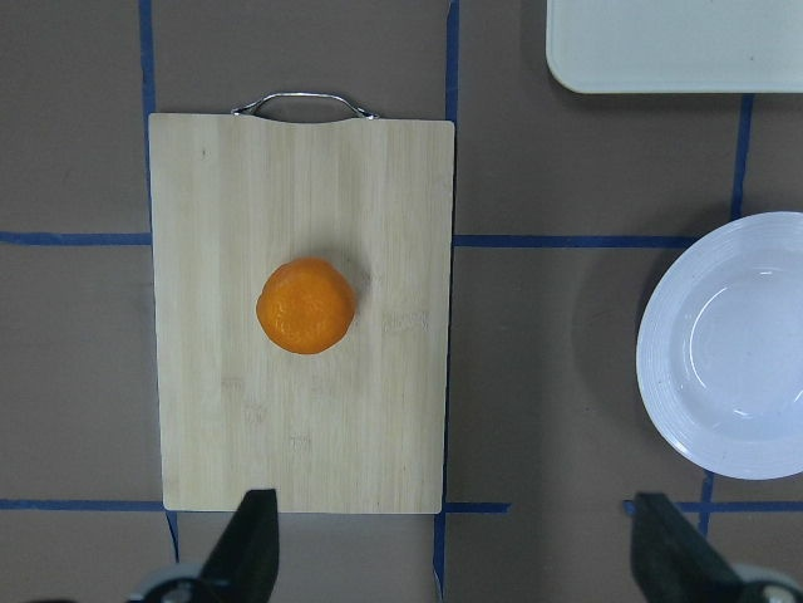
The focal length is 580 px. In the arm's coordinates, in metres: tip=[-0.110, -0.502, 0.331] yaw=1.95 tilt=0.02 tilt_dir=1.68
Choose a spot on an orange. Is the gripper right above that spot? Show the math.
Orange: pixel (308, 305)
Going straight down, the gripper lands at: (416, 325)
Gap right in the image ≈ -0.080 m
Gap up in the image ≈ 0.027 m
Image right, in the arm's axes = (cos(yaw), sin(yaw)) = (cos(1.95), sin(1.95)) = (-0.370, 0.929)
Image up, in the arm's axes = (-sin(yaw), cos(yaw)) = (-0.929, -0.370)
Move = gap right × image right + gap up × image up = -0.080 × (-0.370, 0.929) + 0.027 × (-0.929, -0.370) = (0.005, -0.084) m
Goal = tip + move = (-0.110, -0.502) + (0.005, -0.084) = (-0.105, -0.586) m
Length of the move = √(0.005² + (-0.084)²) = 0.084 m
Lined up (within 0.02 m)? 0.084 ≥ 0.02, so no
